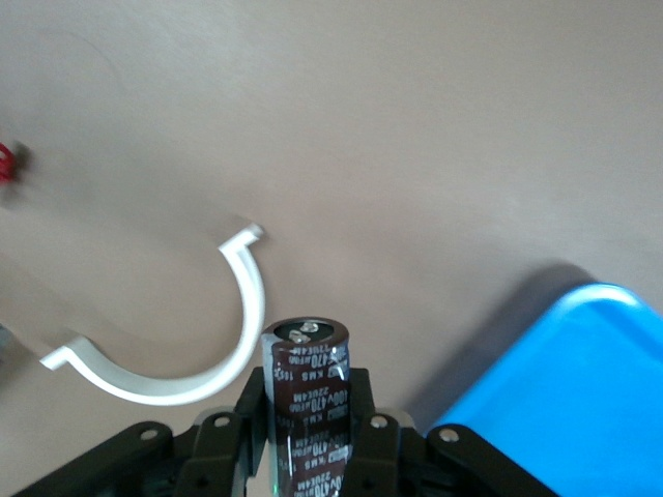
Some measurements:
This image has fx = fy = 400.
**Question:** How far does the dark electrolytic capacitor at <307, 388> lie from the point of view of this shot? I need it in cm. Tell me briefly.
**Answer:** Around 12 cm.

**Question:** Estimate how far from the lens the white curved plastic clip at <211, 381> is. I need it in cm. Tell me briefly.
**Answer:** Depth: 31 cm.

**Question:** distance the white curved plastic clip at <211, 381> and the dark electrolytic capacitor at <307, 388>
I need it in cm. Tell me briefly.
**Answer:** roughly 21 cm

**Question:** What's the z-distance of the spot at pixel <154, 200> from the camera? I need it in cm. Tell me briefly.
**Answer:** Approximately 30 cm.

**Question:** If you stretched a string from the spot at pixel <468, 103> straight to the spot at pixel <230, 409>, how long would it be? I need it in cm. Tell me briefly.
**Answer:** Close to 25 cm.

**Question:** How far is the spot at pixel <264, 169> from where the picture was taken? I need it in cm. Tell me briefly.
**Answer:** Maybe 29 cm.

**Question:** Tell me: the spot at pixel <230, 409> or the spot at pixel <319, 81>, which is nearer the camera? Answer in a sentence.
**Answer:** The spot at pixel <230, 409> is closest.

